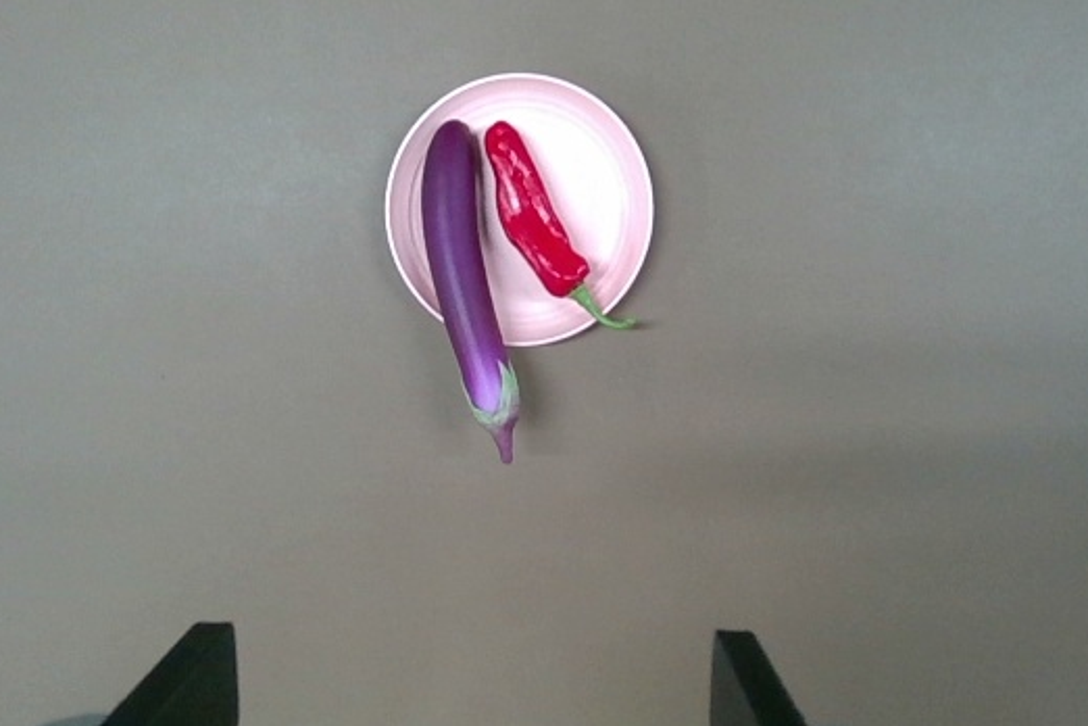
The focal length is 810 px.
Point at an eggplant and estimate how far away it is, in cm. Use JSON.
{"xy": [451, 232], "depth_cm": 57.1}
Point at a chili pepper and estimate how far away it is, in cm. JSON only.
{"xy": [530, 222], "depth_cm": 58.5}
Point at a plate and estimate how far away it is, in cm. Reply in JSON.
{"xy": [586, 153], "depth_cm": 60.2}
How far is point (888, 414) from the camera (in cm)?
63.0
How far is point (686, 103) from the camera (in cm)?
60.2
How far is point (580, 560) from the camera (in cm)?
66.2
